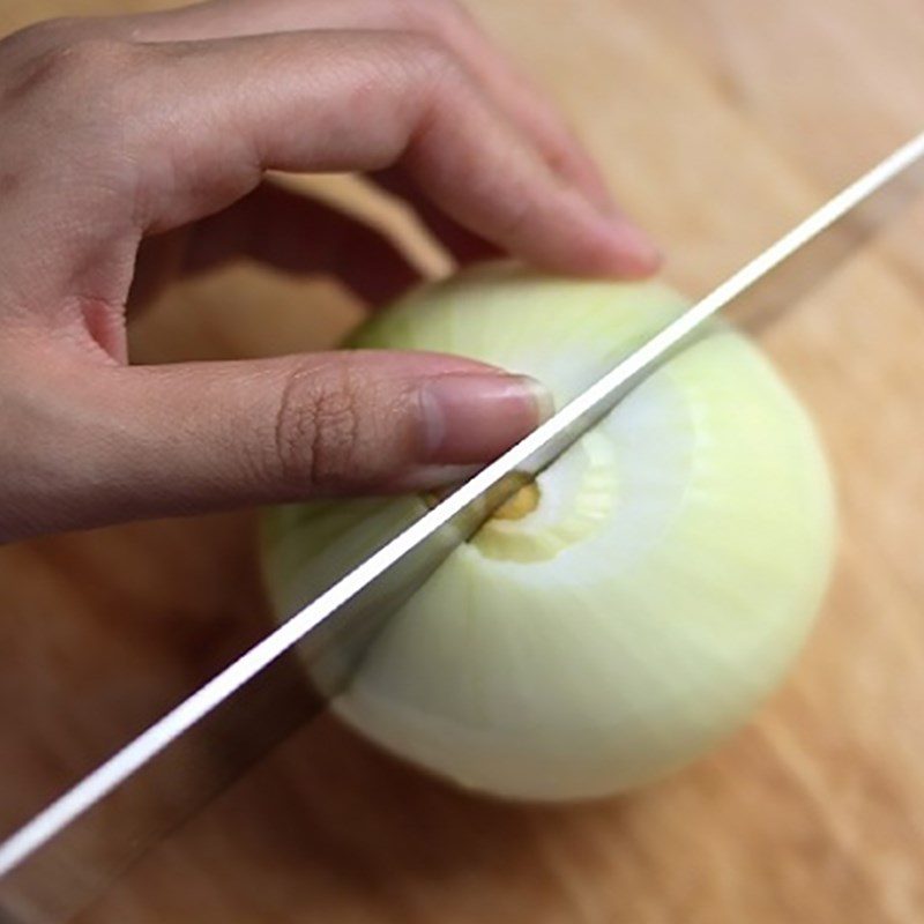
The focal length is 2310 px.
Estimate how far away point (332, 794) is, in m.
0.366
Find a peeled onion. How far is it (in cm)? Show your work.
Location: (588, 554)
Edges: (445, 776), (736, 333)
Span in the image = √((736 − 445)² + (776 − 333)²) = 530 px
Physical span ≈ 7.4 cm
Depth = focal length × physical span / span in the image = 2310 × 7.4 / 530 = 32.3 cm
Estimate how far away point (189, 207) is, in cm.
32.6
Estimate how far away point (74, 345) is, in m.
0.308
